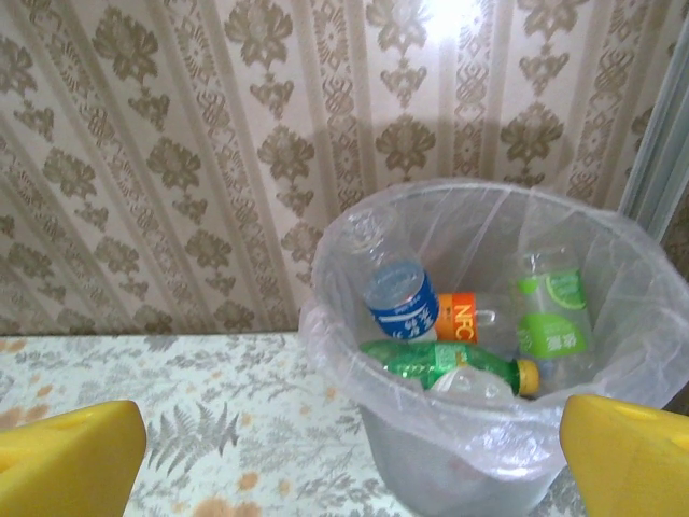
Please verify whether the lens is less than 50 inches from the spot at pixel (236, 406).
Yes.
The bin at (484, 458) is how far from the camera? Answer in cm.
25.0 centimeters.
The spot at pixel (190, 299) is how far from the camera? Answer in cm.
66.7 centimeters.
